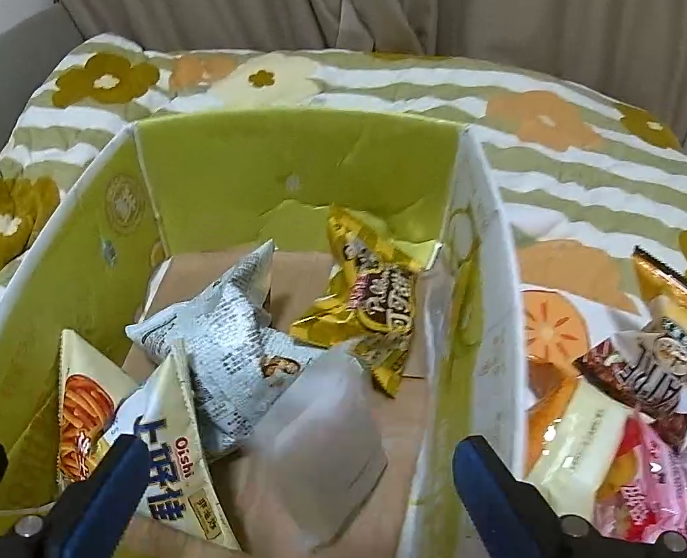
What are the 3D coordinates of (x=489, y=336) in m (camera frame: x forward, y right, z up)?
(0.177, 0.067, -0.025)

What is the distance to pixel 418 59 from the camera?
99.4 cm

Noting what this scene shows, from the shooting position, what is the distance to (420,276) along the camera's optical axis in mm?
312

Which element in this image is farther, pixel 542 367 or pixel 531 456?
pixel 542 367

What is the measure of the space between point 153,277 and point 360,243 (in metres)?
0.175

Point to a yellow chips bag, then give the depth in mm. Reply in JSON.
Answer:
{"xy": [185, 431], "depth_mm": 180}

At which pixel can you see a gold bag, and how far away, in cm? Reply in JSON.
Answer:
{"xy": [376, 283], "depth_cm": 25.2}

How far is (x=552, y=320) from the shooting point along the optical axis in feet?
0.984

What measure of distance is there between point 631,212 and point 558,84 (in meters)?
0.509

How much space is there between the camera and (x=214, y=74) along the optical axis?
1009 millimetres

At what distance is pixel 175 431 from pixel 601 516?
0.790 ft

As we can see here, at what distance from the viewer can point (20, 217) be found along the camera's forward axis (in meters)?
0.648

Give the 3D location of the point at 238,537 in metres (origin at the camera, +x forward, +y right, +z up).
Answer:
(0.202, -0.061, -0.155)

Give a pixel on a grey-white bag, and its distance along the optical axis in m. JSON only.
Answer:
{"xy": [224, 355], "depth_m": 0.205}

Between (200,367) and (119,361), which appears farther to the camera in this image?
(119,361)

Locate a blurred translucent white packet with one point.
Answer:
(330,448)

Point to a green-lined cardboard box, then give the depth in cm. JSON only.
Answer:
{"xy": [297, 171], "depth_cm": 29.6}

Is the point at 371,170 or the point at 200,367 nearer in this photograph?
the point at 200,367

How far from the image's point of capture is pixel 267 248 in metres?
0.250

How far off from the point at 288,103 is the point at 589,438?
90.3 centimetres

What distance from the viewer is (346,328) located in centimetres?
23.6

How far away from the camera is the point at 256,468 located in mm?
230
